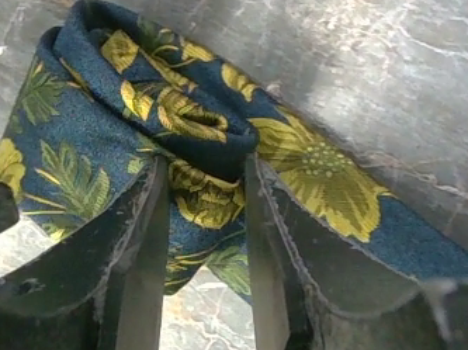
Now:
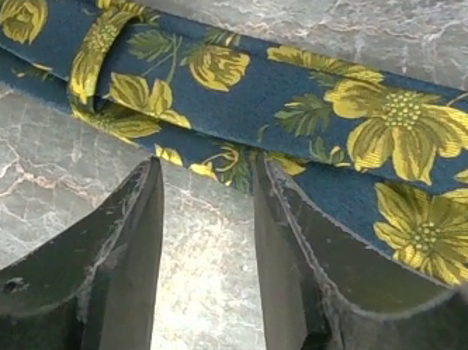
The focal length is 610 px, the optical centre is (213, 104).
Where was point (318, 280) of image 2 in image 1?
on the gripper
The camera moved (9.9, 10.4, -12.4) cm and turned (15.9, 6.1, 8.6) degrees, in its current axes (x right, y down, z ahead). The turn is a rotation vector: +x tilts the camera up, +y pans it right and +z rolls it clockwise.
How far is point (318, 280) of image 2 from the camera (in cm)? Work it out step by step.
In image 1: it moves with the camera, so can't triangulate
Depth by eye ~ 7.7 cm
